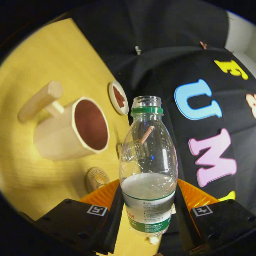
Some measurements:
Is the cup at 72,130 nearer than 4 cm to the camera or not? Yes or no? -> No
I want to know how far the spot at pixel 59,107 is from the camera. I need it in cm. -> Its depth is about 11 cm.
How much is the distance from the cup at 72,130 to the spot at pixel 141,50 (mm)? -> Around 1114 mm.
